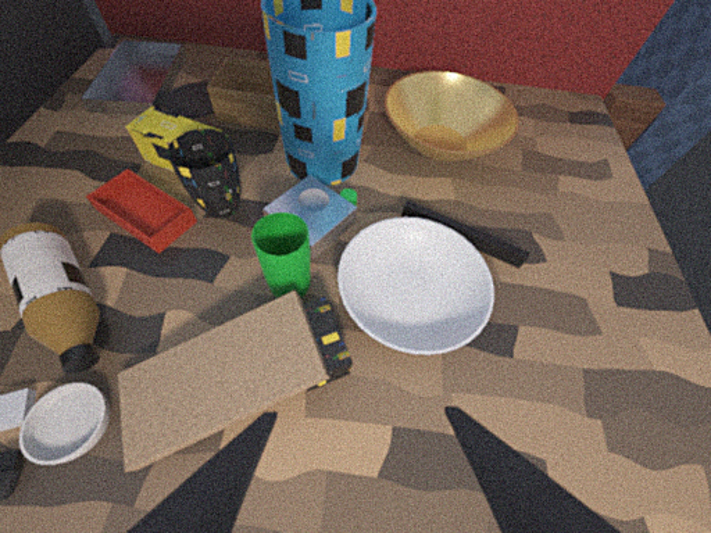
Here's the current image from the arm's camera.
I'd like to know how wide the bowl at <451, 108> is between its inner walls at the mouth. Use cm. 20.6 centimeters
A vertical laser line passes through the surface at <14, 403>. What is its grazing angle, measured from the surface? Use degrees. 90 degrees
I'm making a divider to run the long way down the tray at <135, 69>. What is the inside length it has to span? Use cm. 19.0 centimeters
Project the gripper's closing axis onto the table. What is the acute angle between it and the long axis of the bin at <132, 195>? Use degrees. 35 degrees
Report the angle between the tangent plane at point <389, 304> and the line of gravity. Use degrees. 89 degrees
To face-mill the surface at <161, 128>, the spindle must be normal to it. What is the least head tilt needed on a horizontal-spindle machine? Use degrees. 90 degrees
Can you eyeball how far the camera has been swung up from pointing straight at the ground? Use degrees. 32 degrees
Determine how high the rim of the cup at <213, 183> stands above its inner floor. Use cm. 9.8 centimeters
